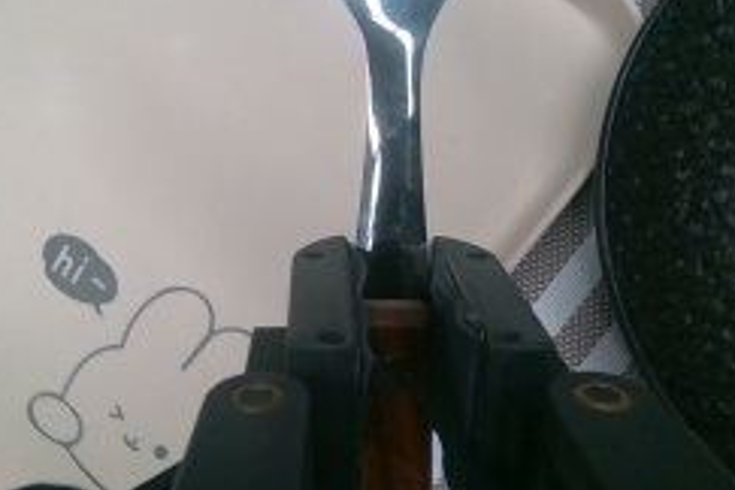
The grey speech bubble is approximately 0.7 in in width.
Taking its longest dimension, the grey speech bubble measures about 1.2 in.
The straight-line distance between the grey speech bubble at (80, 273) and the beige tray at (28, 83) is 2.9 in.
